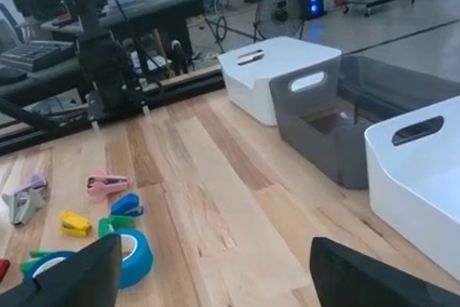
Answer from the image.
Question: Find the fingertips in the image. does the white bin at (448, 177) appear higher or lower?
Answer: higher

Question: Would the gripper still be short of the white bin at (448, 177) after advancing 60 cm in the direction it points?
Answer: no

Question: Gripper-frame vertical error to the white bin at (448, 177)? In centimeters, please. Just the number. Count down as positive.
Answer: +5.9

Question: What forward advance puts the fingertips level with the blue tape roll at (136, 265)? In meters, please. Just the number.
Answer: 0.194

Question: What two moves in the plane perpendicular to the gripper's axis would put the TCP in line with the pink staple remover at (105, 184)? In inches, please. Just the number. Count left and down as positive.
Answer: [+4.8, +4.3]

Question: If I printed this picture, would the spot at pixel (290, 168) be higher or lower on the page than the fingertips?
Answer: higher

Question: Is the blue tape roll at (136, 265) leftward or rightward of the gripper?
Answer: left

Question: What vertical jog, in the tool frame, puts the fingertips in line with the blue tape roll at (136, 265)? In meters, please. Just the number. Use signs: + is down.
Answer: +0.130

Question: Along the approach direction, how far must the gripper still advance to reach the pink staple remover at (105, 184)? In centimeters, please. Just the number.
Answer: 36.6

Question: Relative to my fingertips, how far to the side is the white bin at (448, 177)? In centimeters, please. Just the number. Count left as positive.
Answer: -26.1

